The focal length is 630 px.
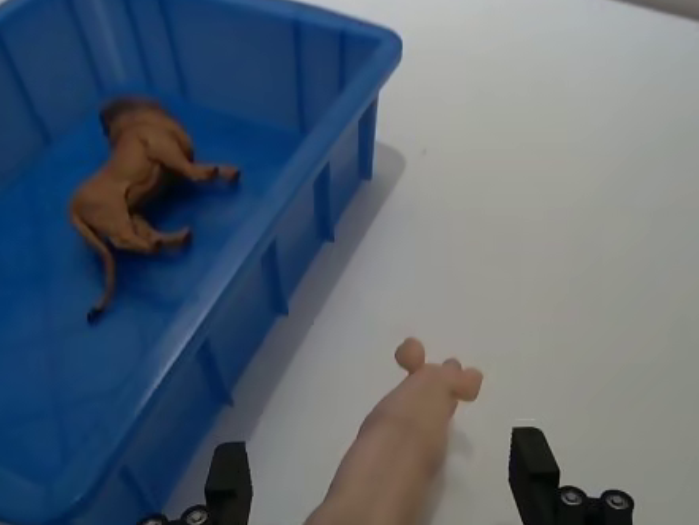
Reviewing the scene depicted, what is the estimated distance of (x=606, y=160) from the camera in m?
0.342

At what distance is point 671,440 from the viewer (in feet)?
0.777

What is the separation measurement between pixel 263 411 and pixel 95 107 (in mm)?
210

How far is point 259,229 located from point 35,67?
0.584 feet

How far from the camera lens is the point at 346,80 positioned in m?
0.305

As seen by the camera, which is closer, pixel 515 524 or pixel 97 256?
pixel 515 524

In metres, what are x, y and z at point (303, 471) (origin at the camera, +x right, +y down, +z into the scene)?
(-0.017, 0.077, 0.226)

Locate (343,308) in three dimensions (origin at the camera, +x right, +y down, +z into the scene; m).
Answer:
(-0.003, 0.020, 0.274)

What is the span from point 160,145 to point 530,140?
0.198m

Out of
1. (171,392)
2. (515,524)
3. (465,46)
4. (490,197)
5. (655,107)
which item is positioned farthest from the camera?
(465,46)

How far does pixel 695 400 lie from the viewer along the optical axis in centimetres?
24.8

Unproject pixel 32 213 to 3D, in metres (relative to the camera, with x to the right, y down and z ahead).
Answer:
(-0.151, -0.023, 0.300)

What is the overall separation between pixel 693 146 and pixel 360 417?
0.253 m

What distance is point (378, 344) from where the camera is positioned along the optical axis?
0.262 metres

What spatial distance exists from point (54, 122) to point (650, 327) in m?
0.307

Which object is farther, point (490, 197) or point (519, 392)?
point (490, 197)

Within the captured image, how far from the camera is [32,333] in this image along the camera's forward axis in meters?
0.259

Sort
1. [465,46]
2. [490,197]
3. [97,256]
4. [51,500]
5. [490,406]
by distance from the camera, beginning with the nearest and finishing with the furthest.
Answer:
[51,500] < [490,406] < [97,256] < [490,197] < [465,46]

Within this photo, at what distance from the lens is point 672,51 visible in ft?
1.349

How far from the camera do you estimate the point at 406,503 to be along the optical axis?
17.4cm

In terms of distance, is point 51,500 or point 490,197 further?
point 490,197

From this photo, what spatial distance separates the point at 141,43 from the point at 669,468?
0.323 meters

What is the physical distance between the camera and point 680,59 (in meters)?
0.405
